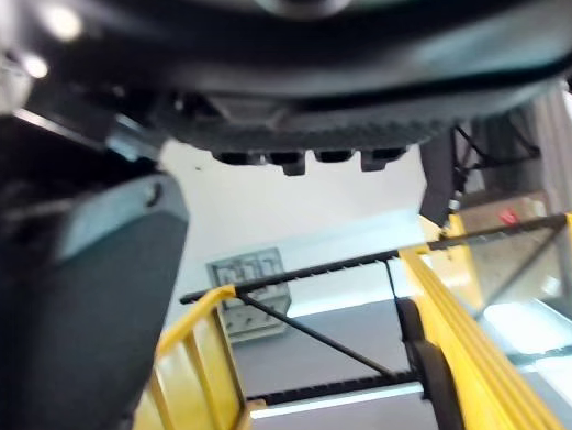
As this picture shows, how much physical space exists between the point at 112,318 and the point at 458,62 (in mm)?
74

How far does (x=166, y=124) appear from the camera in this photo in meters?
0.062

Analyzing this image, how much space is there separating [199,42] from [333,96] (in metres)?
0.022

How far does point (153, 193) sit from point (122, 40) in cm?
2.7

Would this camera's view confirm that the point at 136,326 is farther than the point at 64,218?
Yes

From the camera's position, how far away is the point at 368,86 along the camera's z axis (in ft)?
0.176

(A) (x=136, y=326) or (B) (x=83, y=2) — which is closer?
(B) (x=83, y=2)

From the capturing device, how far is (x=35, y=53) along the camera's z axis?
0.169 feet

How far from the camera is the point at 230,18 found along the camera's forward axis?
0.155 ft

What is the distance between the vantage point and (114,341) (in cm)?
6.4

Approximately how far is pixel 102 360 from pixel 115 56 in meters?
0.054

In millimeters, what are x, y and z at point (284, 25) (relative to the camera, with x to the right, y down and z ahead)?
(0, -27, 49)

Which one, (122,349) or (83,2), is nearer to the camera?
(83,2)

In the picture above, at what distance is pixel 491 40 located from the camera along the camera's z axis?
0.163 ft

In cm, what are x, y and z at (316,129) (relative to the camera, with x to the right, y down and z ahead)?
(0.6, -1.6, 6.5)

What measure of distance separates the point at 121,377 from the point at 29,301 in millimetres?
32

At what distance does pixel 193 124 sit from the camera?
0.063 m

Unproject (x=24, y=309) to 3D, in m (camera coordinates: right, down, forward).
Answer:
(-0.037, 0.013, 0.045)

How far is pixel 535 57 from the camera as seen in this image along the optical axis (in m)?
0.052

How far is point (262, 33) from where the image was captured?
1.92 inches
